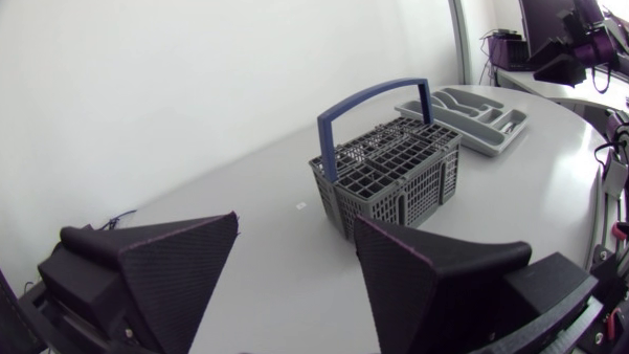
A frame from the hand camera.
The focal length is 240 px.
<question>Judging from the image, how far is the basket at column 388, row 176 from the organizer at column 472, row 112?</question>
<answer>478 millimeters.</answer>
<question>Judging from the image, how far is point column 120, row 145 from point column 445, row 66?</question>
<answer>1599 millimeters.</answer>
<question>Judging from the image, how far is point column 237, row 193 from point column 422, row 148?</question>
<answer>453 millimeters.</answer>
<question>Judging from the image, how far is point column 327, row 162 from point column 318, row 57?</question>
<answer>626 millimeters.</answer>
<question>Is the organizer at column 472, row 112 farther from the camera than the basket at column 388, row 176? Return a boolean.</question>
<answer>True</answer>
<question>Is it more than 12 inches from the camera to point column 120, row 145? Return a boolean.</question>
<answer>True</answer>
